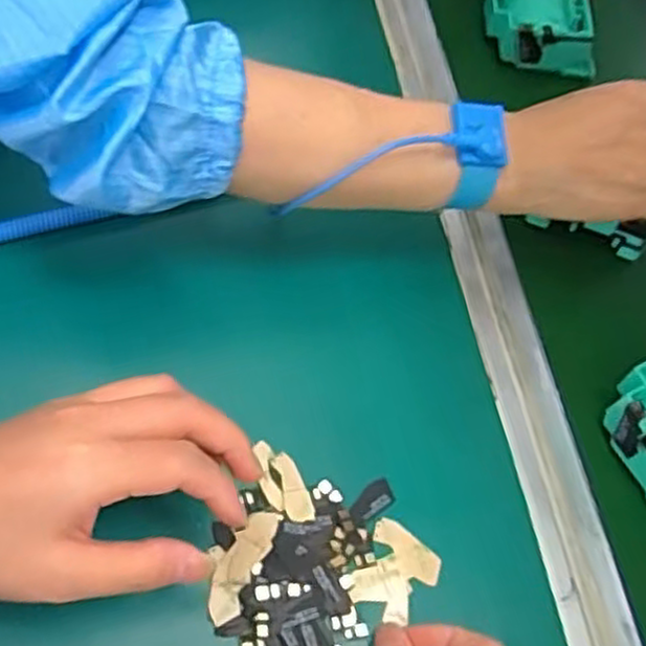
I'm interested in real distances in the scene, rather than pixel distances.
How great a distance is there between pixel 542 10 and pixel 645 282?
205 mm

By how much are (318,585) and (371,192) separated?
0.193m

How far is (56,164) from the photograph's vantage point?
14.64 inches

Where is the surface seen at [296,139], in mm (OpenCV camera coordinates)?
(-14, -84, 358)

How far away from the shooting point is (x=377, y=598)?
37.6 centimetres

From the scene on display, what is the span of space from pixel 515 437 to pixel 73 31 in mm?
303

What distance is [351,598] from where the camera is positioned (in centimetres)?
37.3

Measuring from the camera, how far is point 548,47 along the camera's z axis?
0.558 m

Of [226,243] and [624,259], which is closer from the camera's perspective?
[226,243]

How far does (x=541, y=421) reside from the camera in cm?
44.5

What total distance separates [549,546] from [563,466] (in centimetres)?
4.6

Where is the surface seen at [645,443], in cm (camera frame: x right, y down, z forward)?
(15.8, 6.1, 41.2)

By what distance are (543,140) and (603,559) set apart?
0.218 metres

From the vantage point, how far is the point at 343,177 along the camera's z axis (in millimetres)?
371

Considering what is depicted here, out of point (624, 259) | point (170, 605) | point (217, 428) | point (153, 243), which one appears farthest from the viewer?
point (624, 259)

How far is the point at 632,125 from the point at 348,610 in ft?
0.936

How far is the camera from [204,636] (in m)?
0.381

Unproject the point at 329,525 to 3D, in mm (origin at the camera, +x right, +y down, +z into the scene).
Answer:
(1, 101, 385)

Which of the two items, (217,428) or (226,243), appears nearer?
(217,428)

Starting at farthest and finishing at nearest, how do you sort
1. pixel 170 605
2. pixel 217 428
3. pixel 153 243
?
1. pixel 153 243
2. pixel 170 605
3. pixel 217 428

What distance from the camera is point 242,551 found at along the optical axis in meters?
0.370

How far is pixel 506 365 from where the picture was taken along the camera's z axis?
457 millimetres

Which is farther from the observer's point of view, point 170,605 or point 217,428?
point 170,605
